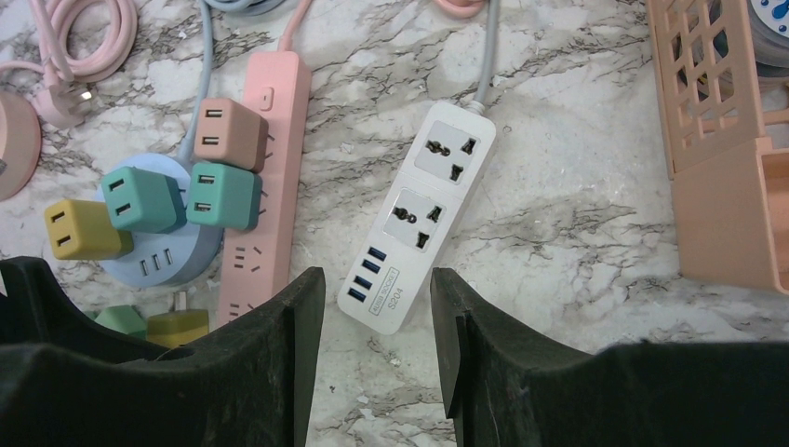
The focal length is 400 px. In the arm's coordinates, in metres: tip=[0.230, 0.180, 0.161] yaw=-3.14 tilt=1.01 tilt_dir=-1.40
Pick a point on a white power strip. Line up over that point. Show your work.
White power strip: at (423, 219)
Where the gripper would land: (439, 272)
Gap right in the picture ≈ -0.005 m
Gap up in the picture ≈ 0.035 m
Picture right, in the arm's axes = (cos(yaw), sin(yaw)) = (cos(-3.14), sin(-3.14)) = (-1.000, -0.002)
Picture up, in the arm's axes = (-sin(yaw), cos(yaw)) = (0.002, -1.000)
Move = gap right × picture right + gap up × picture up = -0.005 × (-1.000, -0.002) + 0.035 × (0.002, -1.000) = (0.005, -0.035) m
Goal = tip + move = (0.230, 0.180) + (0.005, -0.035) = (0.235, 0.145) m
Length of the move = √(0.005² + (-0.035)²) = 0.035 m
Already lined up (within 0.02 m)? 0.035 ≥ 0.02, so no
